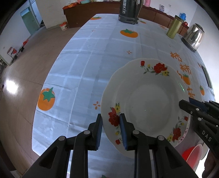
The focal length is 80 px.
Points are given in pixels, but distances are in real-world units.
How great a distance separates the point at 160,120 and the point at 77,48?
0.372 m

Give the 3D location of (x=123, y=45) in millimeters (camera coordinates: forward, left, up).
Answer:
(294, -55, 196)

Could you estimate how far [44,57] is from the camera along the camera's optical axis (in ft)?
4.598

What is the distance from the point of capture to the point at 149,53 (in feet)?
0.930

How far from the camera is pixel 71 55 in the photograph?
0.279 metres

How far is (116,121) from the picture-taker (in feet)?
0.400

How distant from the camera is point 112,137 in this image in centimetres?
10.9

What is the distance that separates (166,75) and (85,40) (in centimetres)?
35.0

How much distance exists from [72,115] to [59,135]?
0.248 feet

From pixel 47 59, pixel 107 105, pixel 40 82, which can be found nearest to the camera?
pixel 107 105

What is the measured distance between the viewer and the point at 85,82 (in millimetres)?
238

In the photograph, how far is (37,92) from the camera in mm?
1109

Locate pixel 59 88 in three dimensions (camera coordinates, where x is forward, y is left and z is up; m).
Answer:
(0.233, 0.163, 0.019)

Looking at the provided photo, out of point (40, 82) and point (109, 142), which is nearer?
point (109, 142)

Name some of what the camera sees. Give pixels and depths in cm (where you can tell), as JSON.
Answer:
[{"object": "white flowered plate", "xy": [147, 100], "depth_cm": 14.7}, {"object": "table", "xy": [85, 57], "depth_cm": 27.2}, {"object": "red bowl", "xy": [191, 153]}]

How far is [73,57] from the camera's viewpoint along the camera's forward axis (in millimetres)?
275

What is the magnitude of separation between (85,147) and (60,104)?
7.96 inches

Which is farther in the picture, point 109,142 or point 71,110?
point 71,110
